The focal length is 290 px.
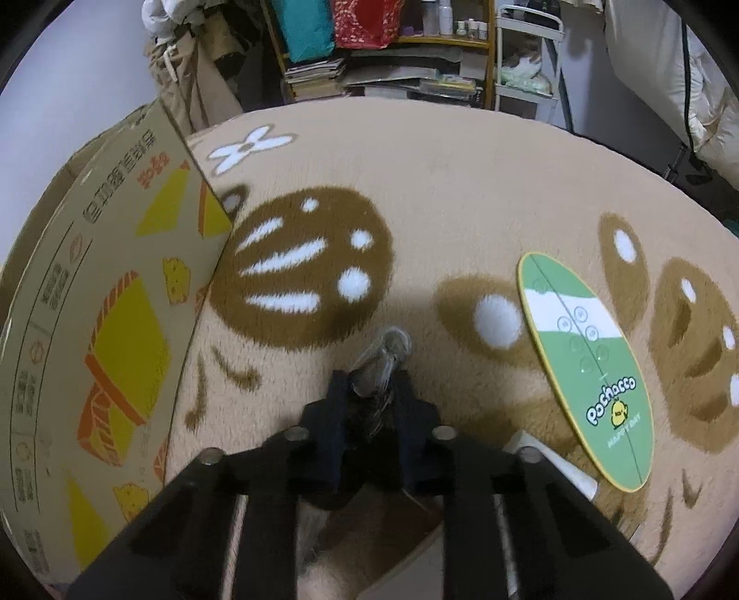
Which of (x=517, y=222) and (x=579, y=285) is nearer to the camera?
(x=579, y=285)

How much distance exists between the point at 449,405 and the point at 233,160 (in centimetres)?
27.7

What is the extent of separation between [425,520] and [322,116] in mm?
346

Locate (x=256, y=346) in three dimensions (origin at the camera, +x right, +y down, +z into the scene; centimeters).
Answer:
(-5.7, 2.0, 13.8)

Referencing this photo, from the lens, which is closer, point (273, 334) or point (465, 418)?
point (465, 418)

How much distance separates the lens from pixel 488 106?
672 mm

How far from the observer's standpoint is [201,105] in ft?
2.25

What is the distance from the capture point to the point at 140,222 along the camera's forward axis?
3.79 inches

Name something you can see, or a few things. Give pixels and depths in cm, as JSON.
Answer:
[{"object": "rug", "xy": [462, 185], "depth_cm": 17.3}, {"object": "green oval card", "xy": [591, 369], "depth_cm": 10.3}]

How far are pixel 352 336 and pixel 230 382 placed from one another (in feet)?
0.22

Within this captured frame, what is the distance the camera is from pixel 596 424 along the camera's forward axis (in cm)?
9.2

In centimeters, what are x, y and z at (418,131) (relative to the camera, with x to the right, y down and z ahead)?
(4.4, -15.5, 21.6)

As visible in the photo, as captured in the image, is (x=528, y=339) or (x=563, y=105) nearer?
(x=528, y=339)

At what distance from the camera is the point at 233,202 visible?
0.19 meters

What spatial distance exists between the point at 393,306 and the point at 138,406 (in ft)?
0.46

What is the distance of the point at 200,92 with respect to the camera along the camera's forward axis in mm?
643

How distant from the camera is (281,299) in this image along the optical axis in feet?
0.48

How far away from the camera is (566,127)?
785 millimetres
